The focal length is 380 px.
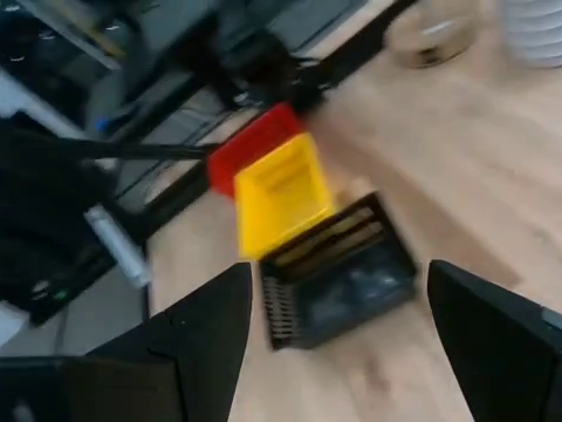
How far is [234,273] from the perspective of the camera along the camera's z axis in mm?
95

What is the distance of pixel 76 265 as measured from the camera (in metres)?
0.775

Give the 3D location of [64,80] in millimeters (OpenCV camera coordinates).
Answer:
(-1810, -1099, 3303)

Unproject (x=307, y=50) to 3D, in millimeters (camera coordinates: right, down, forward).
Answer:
(56, -330, 780)

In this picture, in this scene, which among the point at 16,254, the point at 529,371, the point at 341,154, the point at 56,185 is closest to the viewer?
the point at 529,371

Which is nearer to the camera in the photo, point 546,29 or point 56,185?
point 546,29

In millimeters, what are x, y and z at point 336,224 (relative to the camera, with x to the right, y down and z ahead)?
(60, 14, 404)

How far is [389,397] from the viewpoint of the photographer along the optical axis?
0.319m

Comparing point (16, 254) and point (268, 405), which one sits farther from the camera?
point (16, 254)

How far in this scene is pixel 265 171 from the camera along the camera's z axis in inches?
21.55

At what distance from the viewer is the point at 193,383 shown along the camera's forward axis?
6.5cm

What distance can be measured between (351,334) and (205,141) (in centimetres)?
56.6

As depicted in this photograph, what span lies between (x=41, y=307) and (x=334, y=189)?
0.621 meters

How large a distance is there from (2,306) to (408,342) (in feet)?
2.396

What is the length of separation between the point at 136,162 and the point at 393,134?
1.848ft

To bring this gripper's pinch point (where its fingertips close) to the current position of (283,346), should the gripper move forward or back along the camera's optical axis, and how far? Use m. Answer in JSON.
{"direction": "forward", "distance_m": 0.245}

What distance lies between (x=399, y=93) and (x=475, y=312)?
52.8cm

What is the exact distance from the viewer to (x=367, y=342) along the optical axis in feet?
1.182

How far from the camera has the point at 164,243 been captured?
2.228 ft

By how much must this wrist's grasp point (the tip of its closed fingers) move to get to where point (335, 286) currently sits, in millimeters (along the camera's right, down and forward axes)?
(43, 65, 308)

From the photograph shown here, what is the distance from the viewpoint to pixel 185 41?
92.7 centimetres

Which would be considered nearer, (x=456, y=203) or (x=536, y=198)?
(x=536, y=198)

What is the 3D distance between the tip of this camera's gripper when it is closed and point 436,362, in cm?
26.0

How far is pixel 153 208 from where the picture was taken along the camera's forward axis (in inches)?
28.83

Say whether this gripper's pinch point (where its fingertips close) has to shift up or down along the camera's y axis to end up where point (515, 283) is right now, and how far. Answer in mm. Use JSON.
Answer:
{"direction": "down", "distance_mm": 44}

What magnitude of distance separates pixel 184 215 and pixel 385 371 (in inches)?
18.48

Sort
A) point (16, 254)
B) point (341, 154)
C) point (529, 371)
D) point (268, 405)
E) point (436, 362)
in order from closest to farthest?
point (529, 371) → point (436, 362) → point (268, 405) → point (341, 154) → point (16, 254)
